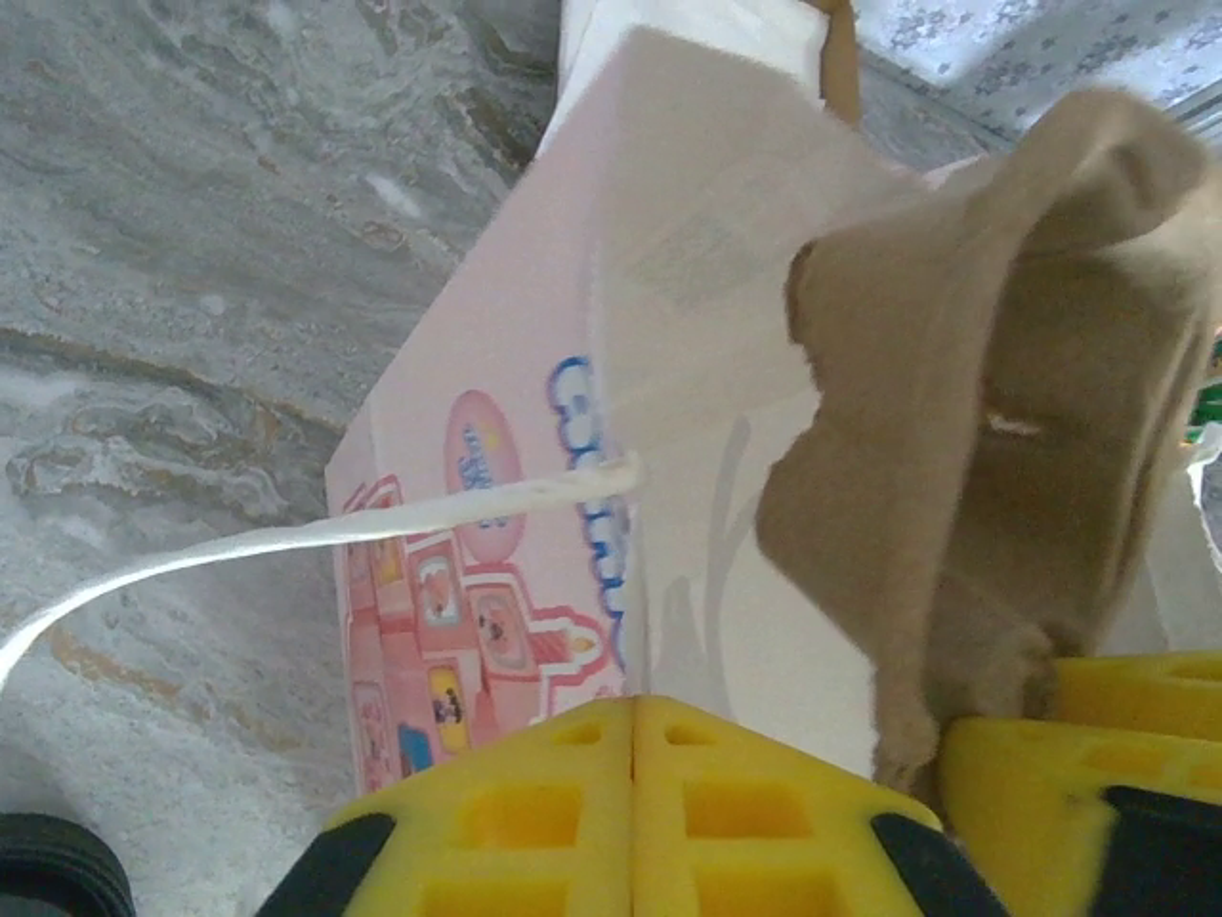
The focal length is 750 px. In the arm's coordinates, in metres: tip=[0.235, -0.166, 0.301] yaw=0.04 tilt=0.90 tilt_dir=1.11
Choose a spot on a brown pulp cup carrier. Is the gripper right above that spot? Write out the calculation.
Brown pulp cup carrier: pixel (993, 402)
Going straight down, the gripper lands at: (301, 711)
Gap right in the picture ≈ 0.097 m
Gap up in the picture ≈ 0.066 m
Picture right, in the arm's axes = (cos(yaw), sin(yaw)) = (cos(0.04), sin(0.04)) = (0.999, 0.040)
Picture up, in the arm's axes = (-sin(yaw), cos(yaw)) = (-0.040, 0.999)
Move = gap right × picture right + gap up × picture up = 0.097 × (0.999, 0.040) + 0.066 × (-0.040, 0.999) = (0.094, 0.070) m
Goal = tip + move = (0.235, -0.166) + (0.094, 0.070) = (0.329, -0.096) m
Distance to move = √(0.094² + 0.070²) = 0.117 m
Lined up (within 0.02 m)? 0.117 ≥ 0.02, so no
